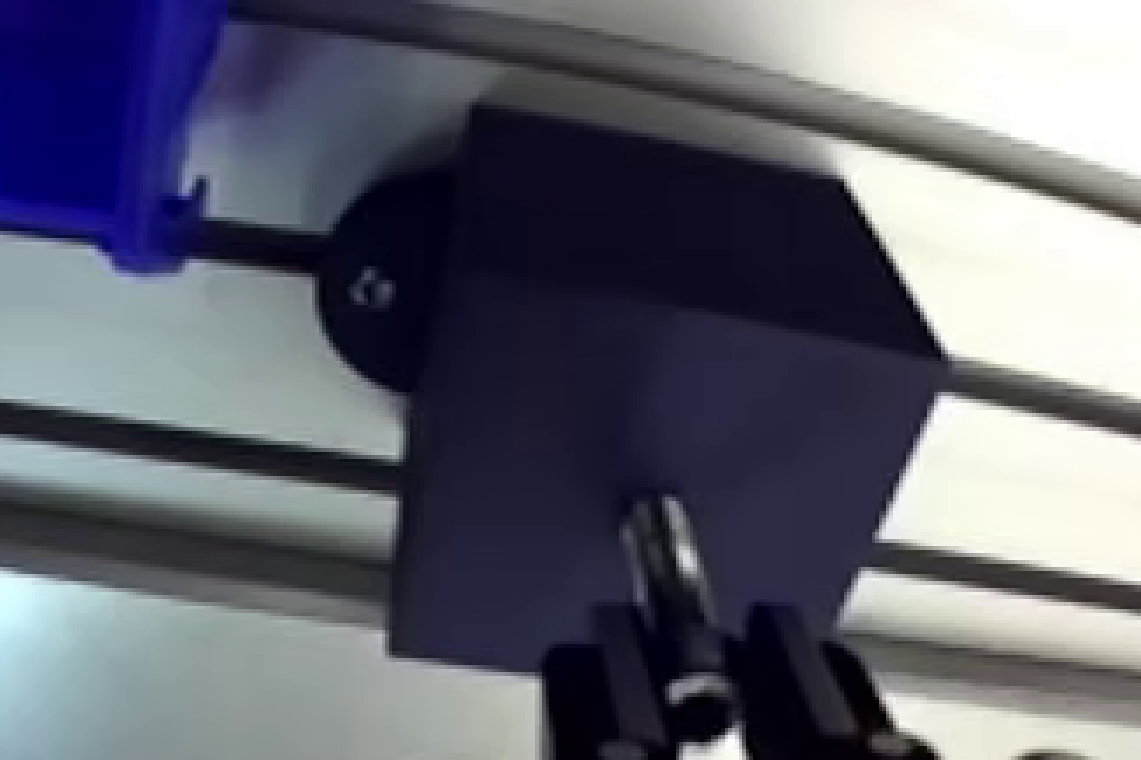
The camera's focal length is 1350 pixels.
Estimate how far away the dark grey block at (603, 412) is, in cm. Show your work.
True span ~ 7.7 cm
Edges: (422, 375), (902, 475)
Span in the image = sqrt((902 - 422)**2 + (475 - 375)**2) = 490 px
Depth = focal length * true span / span in the image = 1350 * 7.7 / 490 = 21.2 cm
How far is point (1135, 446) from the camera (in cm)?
28.4
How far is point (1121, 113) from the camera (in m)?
0.23
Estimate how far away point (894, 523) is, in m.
0.30
